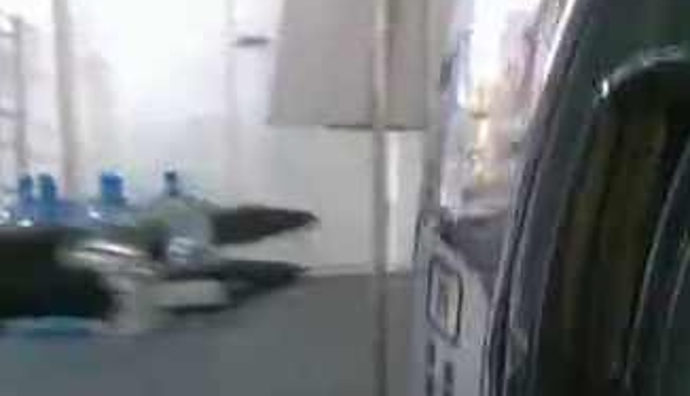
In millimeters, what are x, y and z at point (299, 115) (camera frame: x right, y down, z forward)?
(-98, -170, 1493)

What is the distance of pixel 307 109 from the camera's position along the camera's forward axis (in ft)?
4.910

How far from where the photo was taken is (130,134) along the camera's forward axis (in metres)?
3.590

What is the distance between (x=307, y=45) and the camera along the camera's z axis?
4.749 feet

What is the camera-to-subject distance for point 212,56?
12.022 ft

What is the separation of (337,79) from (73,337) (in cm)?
159.2

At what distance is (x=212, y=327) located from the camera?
2.660 metres

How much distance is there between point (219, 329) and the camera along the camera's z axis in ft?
8.597

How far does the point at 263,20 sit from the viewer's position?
370.2 cm

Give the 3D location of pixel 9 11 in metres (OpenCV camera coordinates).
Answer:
(-1.602, -0.883, 3.338)

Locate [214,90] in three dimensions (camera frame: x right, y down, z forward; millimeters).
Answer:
(-682, -554, 3682)

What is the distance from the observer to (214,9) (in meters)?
3.645

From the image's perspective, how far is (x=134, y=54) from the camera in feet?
11.708

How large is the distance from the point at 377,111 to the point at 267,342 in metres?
1.216
